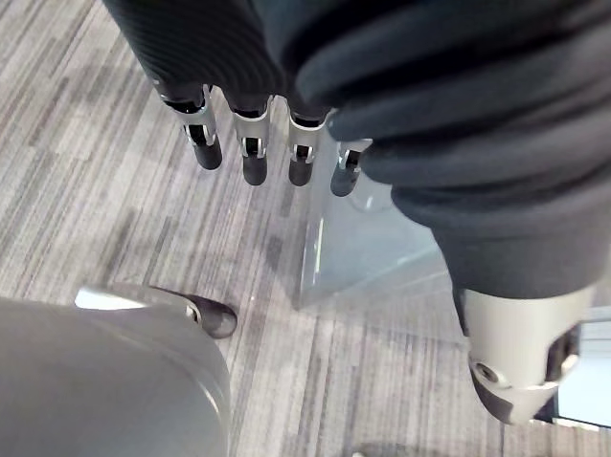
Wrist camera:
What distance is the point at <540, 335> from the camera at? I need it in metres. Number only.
0.059
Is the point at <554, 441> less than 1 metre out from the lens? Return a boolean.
true
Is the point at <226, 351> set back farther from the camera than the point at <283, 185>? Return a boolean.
false
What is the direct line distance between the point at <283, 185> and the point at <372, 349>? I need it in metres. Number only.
0.388
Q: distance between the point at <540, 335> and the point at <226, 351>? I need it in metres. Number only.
0.548
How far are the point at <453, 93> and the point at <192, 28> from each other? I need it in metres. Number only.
0.054
